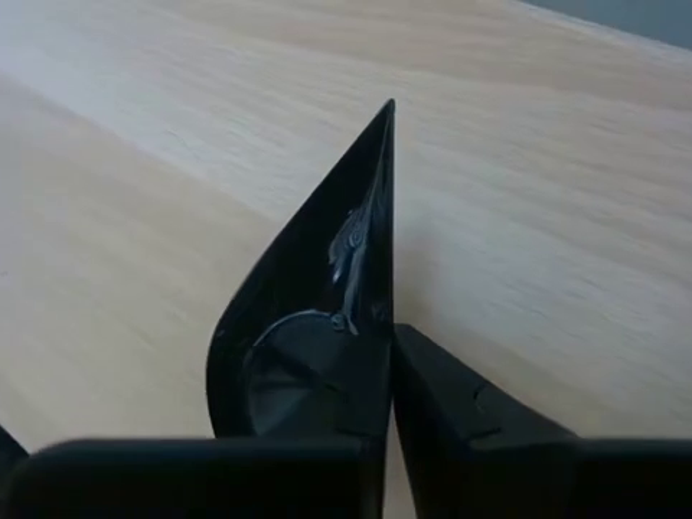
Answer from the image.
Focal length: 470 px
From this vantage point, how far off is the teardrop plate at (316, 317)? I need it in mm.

112 millimetres

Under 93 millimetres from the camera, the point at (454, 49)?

no

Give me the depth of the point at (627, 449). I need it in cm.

3.5 centimetres

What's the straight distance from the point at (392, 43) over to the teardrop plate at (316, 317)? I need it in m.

0.086 metres

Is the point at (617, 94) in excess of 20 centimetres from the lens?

no

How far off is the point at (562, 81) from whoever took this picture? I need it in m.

0.124 metres

